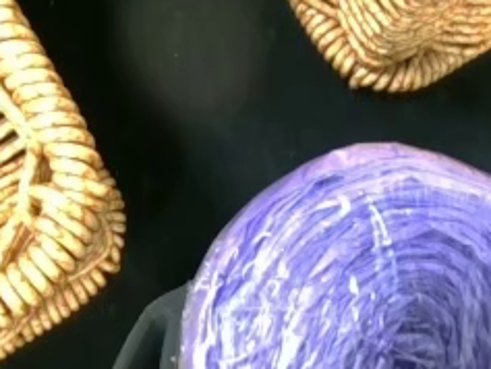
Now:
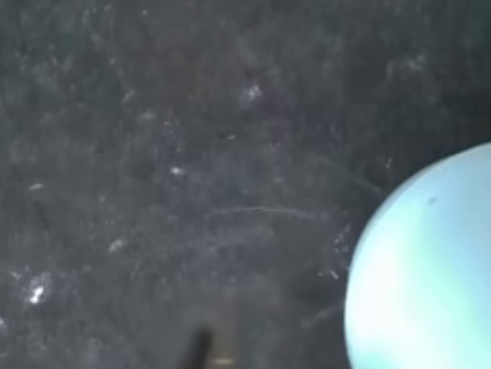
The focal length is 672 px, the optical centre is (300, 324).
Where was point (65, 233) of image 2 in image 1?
out of view
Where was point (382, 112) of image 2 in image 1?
out of view
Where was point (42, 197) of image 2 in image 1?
out of view
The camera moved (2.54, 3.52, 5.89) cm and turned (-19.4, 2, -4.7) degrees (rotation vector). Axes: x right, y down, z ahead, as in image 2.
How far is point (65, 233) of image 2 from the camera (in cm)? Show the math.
In image 1: out of view, so can't triangulate
Estimated depth ≈ 14.5 cm
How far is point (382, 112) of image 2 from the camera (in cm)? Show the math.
In image 1: out of view, so can't triangulate
Estimated depth ≈ 14.8 cm
